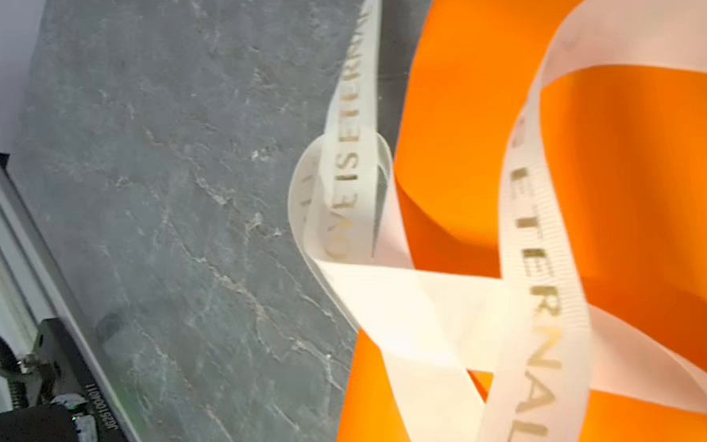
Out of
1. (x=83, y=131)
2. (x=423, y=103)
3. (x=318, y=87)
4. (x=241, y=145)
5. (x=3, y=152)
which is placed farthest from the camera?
(x=3, y=152)

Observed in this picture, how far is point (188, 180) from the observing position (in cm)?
36.2

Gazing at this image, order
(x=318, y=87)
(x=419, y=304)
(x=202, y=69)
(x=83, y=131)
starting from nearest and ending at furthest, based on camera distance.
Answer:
1. (x=419, y=304)
2. (x=318, y=87)
3. (x=202, y=69)
4. (x=83, y=131)

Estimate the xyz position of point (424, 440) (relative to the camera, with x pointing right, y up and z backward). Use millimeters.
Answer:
(23, -64, -164)

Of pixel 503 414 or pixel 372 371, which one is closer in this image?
pixel 503 414

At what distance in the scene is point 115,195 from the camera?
1.415 ft

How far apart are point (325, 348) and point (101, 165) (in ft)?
0.85

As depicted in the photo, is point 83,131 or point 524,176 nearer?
point 524,176

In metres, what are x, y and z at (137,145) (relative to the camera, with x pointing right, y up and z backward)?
(-0.135, 0.046, -0.410)

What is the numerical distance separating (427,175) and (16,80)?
1.736ft

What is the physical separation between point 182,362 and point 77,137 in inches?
8.32

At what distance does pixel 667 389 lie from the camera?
0.365 feet

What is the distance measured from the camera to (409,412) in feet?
0.56

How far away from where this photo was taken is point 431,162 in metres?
0.18

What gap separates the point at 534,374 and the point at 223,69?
27.5cm

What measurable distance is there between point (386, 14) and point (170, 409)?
0.26 meters

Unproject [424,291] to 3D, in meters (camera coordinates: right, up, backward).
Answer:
(0.023, -0.020, -0.164)

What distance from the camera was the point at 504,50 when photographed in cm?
15.2

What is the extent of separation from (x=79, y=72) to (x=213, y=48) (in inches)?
7.24

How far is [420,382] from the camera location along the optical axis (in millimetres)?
168

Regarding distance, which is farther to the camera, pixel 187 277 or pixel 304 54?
pixel 187 277

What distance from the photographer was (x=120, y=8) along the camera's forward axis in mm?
437

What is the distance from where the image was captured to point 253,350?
0.31 m
